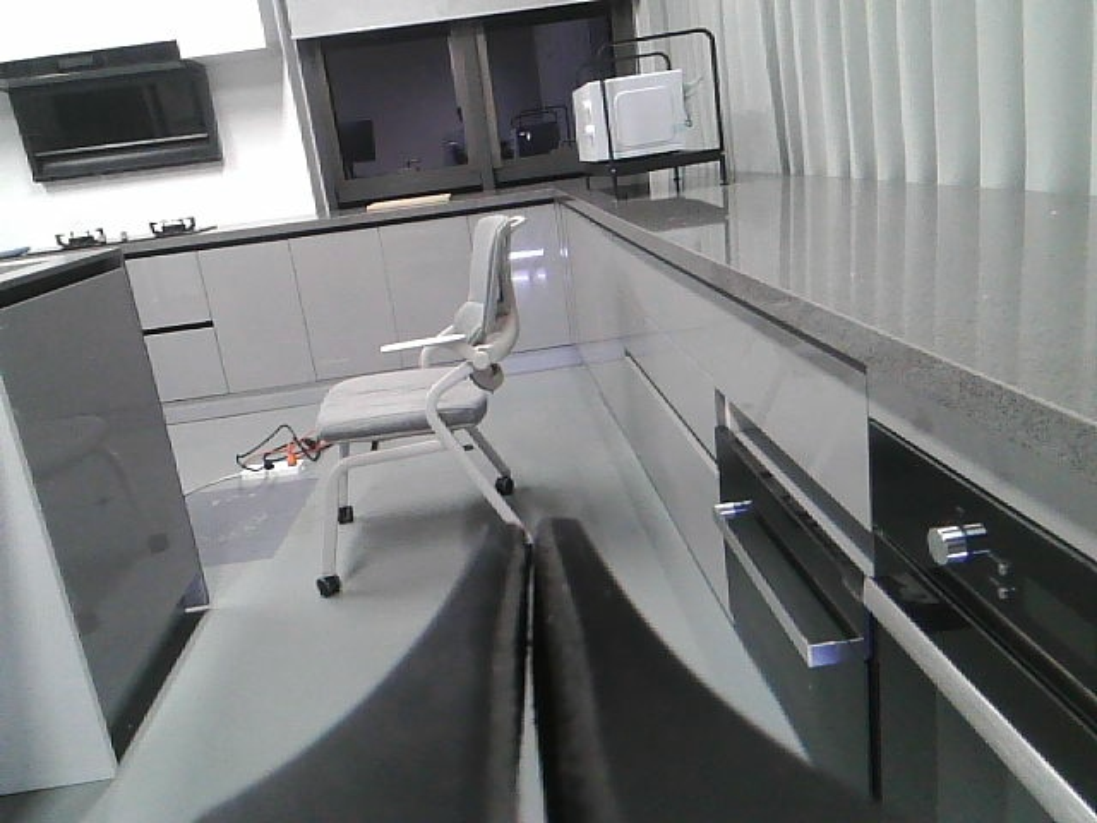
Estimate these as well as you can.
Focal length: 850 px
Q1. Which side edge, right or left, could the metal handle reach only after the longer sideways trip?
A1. left

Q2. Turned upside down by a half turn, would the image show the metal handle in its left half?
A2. yes

